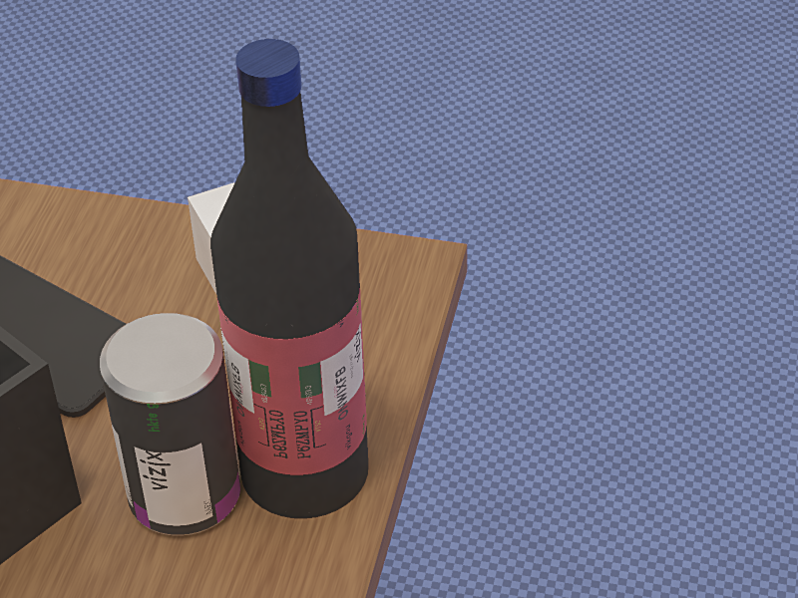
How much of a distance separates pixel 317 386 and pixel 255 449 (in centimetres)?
6.9

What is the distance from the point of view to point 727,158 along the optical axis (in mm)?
2363

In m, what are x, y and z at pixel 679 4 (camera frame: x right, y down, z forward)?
(0.432, -0.454, 2.624)

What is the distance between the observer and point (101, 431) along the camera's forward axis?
1.034 meters

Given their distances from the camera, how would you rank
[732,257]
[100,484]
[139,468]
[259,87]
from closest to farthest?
[259,87]
[139,468]
[100,484]
[732,257]

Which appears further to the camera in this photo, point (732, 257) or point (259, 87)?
point (732, 257)

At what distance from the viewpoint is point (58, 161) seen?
238.5cm

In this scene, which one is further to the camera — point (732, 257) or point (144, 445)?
point (732, 257)

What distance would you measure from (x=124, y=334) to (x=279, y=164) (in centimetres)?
15.7

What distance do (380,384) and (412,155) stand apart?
1347 mm

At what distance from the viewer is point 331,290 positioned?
0.866m

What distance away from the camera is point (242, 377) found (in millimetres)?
913

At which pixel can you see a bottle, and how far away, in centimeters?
[289, 305], 86.1 centimeters

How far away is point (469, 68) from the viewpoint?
2.520 meters

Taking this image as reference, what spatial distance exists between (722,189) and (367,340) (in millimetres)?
1328

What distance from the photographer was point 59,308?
1098 millimetres

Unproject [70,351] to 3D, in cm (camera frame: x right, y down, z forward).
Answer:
(-20.6, 3.3, 107.1)

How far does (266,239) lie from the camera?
0.844 metres
